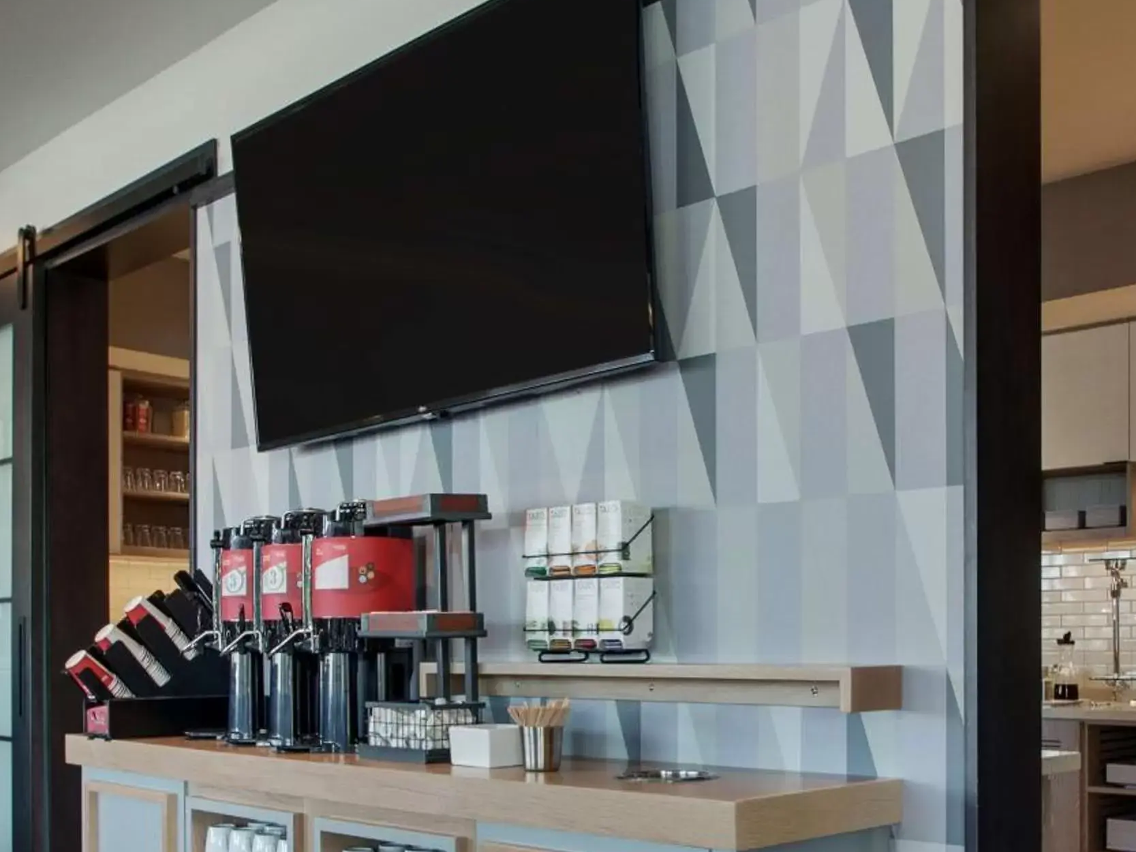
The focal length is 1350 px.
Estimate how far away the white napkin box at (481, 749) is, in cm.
266.2
